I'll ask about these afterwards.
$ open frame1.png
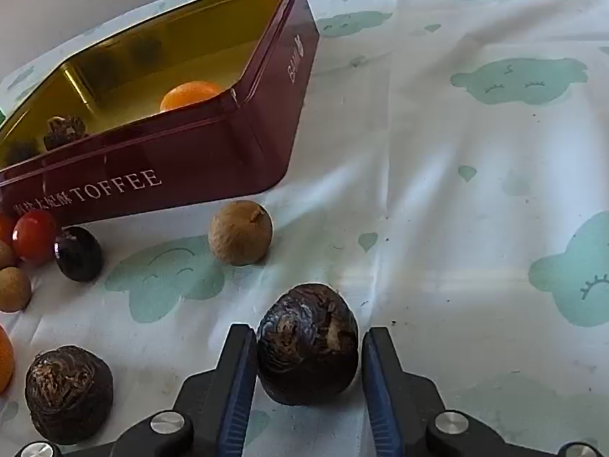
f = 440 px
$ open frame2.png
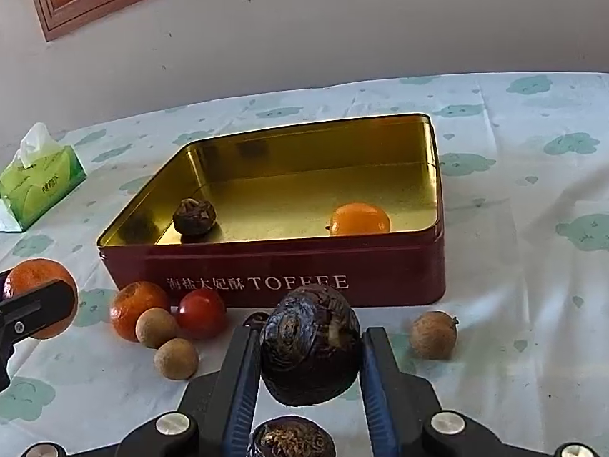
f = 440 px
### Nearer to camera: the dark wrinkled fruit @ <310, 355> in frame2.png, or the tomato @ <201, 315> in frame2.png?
The dark wrinkled fruit.

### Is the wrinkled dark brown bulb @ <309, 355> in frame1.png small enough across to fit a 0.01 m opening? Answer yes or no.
No.

